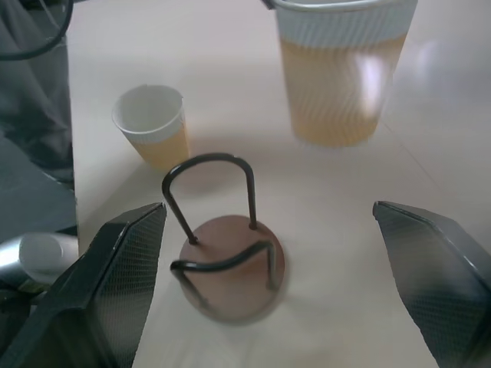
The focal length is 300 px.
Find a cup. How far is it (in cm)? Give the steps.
Pixel: (149, 111)
Opposite edges: (132, 144), (182, 104)
Span in pixels = √((182 - 132)² + (144 - 104)²) = 64 px
True span ≈ 6.6 cm
Depth = focal length × true span / span in pixels = 300 × 6.6 / 64 = 30.9 cm
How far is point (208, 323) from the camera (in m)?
0.273
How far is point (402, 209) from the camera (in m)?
0.088
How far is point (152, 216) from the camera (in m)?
0.091
